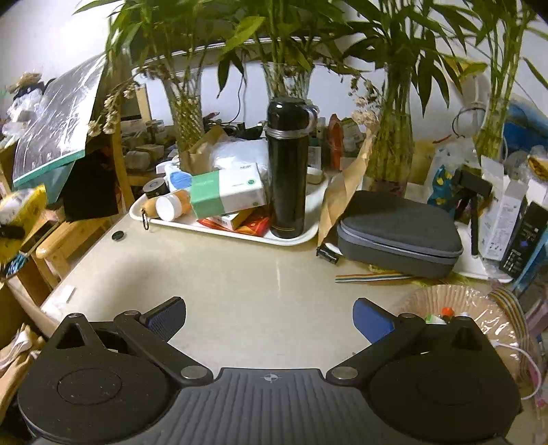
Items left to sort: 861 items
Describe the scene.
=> A cluttered, light-coloured table has a white tray of items, a tall flask and a dark case along its far side. Leafy green stalks stand in glass vases behind them. Black gripper parts show at the bottom of the view.
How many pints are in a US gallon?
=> 8 pints
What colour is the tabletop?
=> Light beige
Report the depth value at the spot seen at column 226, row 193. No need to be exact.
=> approx. 17 inches
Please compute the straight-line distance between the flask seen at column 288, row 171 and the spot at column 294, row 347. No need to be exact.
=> approx. 10 inches
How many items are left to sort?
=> There are 861 items left to sort.
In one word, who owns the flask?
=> Unknown
